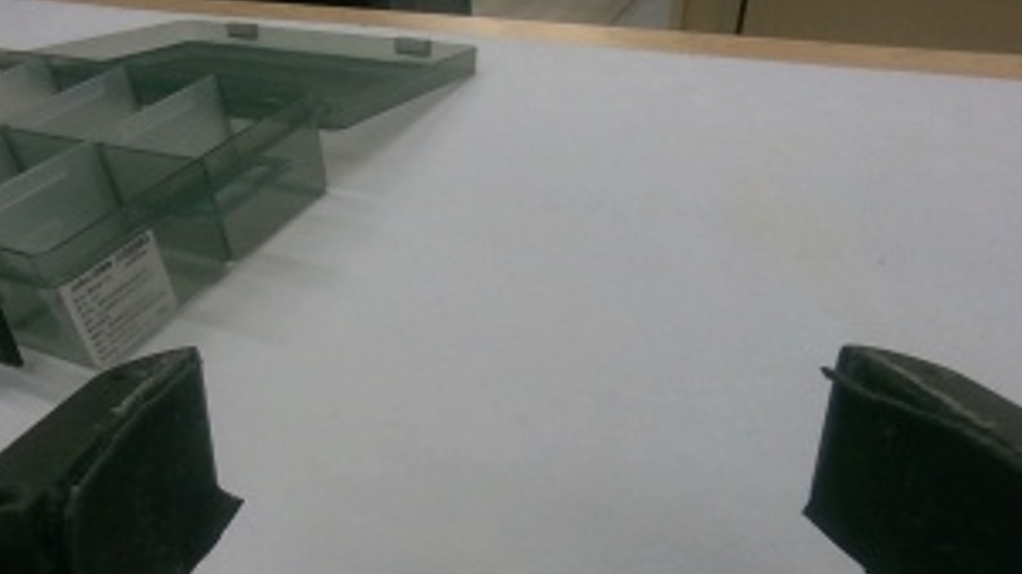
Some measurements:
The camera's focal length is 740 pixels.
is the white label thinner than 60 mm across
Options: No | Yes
Yes
